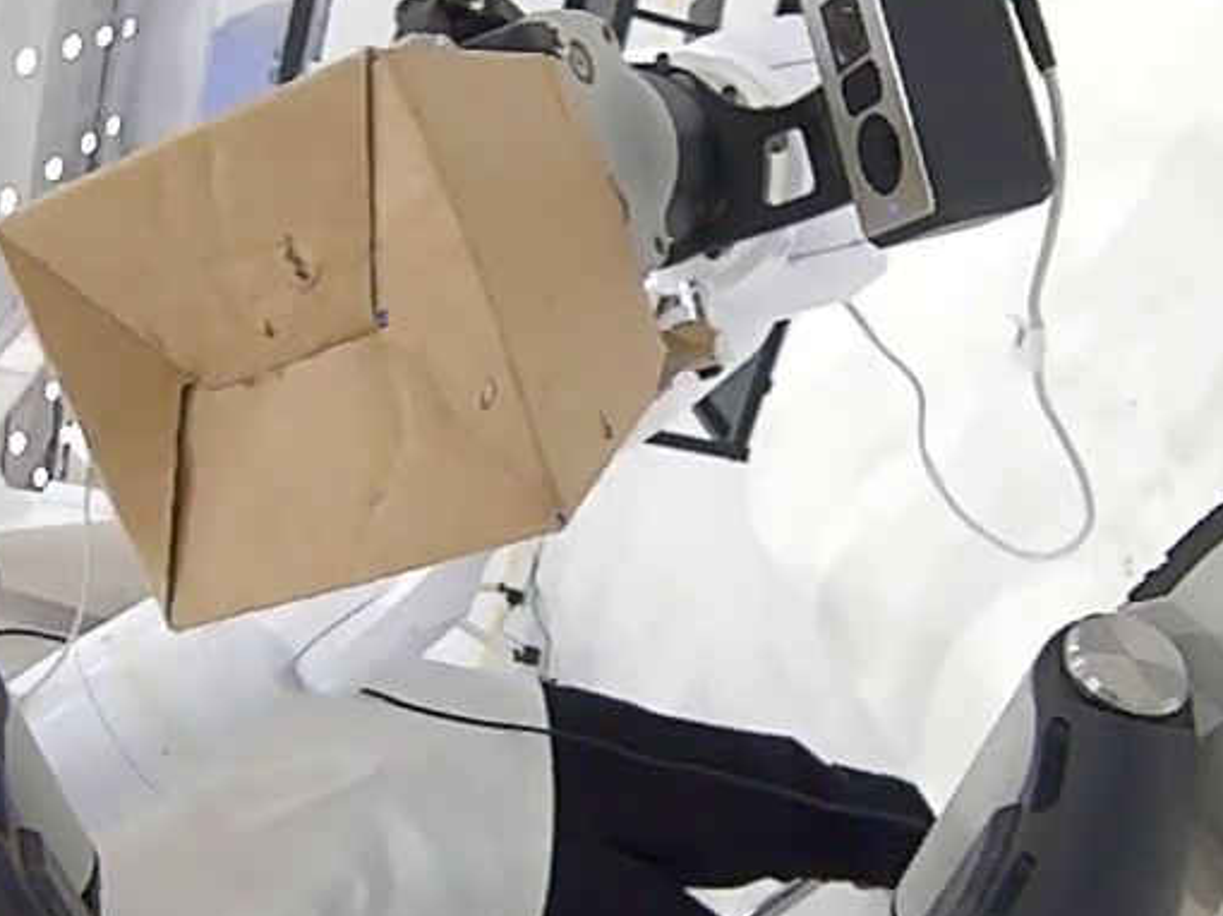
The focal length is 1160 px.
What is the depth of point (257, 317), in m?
0.20
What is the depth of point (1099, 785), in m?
0.08
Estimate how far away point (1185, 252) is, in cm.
46.4
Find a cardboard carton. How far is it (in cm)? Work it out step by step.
Location: (346, 329)
Edge pixels: (256, 102), (457, 556)
Apparent size = sqrt((457 - 256)^2 + (556 - 102)^2) = 497 px
Real size ≈ 8.0 cm
Depth = focal length * real size / apparent size = 1160 * 8.0 / 497 = 18.7 cm
